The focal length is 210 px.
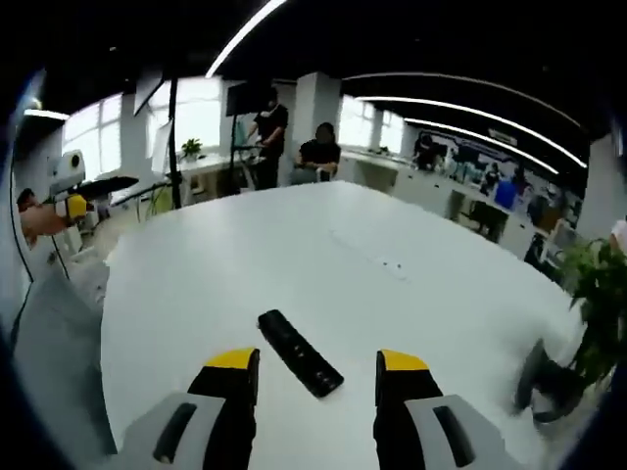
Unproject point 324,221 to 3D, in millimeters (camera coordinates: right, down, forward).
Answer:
(31, -89, 631)

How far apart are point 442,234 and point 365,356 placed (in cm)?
58.5

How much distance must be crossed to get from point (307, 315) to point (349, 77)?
4497mm

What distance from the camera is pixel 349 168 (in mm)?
2897

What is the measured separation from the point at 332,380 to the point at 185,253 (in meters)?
0.423

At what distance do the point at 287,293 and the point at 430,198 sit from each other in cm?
244.3

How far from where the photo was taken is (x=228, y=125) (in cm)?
330.6

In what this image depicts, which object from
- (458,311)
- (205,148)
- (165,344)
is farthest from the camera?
(205,148)

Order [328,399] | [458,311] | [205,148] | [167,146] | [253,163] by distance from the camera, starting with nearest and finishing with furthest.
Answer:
[328,399] < [458,311] < [167,146] < [253,163] < [205,148]

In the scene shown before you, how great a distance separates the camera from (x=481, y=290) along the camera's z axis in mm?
376

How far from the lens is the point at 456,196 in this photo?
2.166 m

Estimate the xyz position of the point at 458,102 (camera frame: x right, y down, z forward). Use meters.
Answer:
(2.993, -3.087, 2.642)

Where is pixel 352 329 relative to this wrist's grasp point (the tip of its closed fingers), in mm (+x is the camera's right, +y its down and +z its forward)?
(45, 64, 166)

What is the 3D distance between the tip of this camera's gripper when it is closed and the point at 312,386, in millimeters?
128

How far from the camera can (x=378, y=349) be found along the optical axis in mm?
262

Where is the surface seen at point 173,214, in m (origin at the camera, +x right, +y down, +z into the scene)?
(-0.515, -0.131, 0.621)

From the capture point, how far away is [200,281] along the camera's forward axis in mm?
354

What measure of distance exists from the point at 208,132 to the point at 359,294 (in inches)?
166.14

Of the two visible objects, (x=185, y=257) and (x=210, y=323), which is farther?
(x=185, y=257)

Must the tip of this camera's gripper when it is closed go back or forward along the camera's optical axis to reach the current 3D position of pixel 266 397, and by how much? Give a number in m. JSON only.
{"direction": "forward", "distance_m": 0.066}

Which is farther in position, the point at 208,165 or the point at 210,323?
the point at 208,165

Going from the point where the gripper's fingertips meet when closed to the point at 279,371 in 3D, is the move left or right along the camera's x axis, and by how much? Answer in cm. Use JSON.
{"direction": "left", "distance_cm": 5.6}

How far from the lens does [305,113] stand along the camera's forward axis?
336.6 centimetres

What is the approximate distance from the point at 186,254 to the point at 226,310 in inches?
8.74

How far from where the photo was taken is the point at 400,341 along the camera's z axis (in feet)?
0.895

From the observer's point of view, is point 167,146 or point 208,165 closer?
point 167,146

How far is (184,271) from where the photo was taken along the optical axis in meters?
0.373
